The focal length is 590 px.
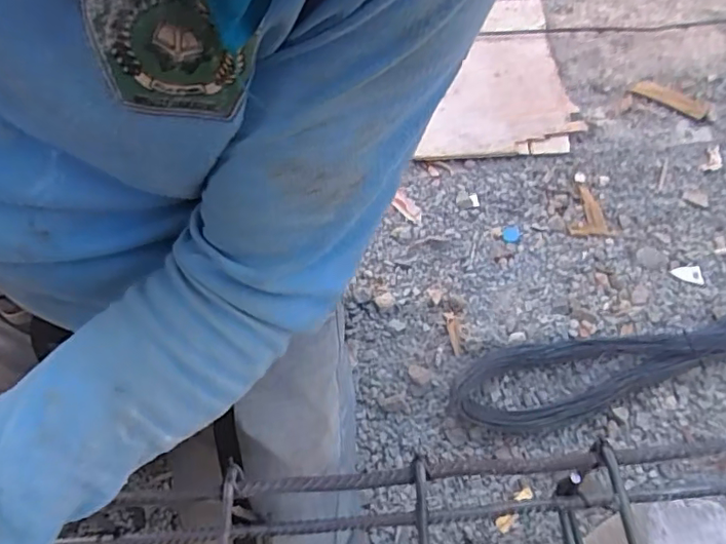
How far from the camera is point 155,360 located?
0.997ft

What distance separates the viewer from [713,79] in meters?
1.040

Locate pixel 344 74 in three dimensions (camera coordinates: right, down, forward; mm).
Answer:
(-7, -76, 228)

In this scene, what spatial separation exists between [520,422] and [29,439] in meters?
0.568

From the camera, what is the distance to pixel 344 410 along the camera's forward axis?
0.551m

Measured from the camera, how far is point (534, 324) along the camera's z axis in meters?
0.800

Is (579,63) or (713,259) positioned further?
(579,63)

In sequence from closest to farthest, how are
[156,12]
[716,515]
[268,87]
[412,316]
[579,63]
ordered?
1. [156,12]
2. [268,87]
3. [716,515]
4. [412,316]
5. [579,63]

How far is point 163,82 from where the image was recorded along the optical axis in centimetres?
21.5

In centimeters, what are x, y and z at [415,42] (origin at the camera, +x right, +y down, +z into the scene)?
(2.0, -8.8, 22.7)

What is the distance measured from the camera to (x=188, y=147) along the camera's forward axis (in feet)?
0.815

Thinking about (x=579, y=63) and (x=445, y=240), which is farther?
(x=579, y=63)

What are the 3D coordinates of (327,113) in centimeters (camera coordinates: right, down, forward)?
(-1.5, -6.4, 24.0)

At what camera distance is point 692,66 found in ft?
3.503

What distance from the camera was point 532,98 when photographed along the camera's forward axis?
1.024 m

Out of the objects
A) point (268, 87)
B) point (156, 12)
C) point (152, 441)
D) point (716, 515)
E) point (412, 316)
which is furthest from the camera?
point (412, 316)

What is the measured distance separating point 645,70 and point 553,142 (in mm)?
268

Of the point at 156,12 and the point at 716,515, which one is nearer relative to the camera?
the point at 156,12

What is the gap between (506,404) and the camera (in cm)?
73.3

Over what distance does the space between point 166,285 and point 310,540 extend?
319 millimetres

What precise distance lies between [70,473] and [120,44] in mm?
207

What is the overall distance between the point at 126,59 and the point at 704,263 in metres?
0.845

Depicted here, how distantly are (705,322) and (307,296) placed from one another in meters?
0.661
